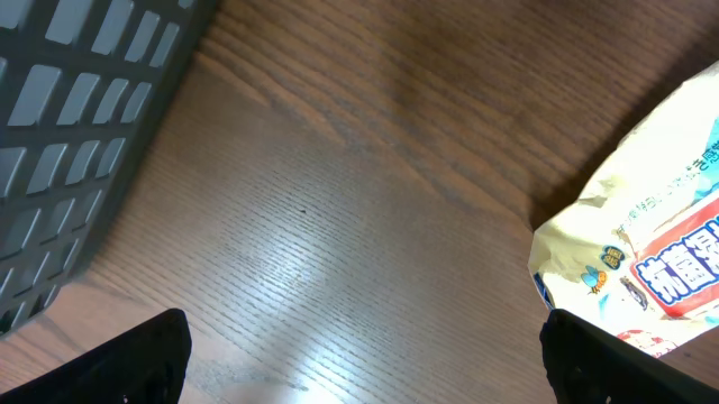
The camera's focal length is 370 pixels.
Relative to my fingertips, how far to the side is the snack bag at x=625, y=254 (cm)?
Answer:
16.4 centimeters right
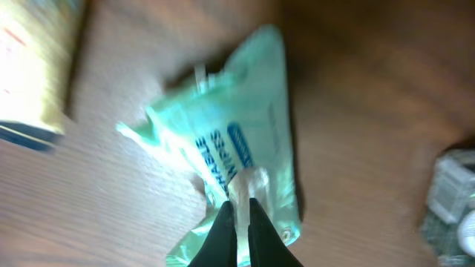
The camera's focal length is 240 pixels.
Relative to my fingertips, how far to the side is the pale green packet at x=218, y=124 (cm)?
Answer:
0.7 centimeters left
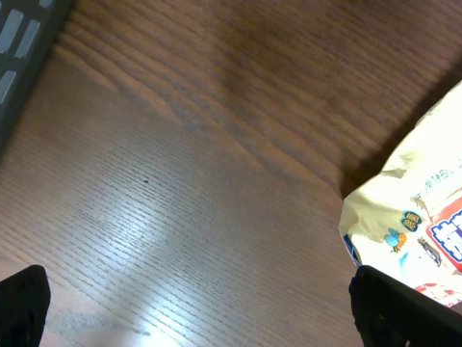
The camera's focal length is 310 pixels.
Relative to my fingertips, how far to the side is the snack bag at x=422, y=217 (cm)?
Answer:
16.4 centimeters right
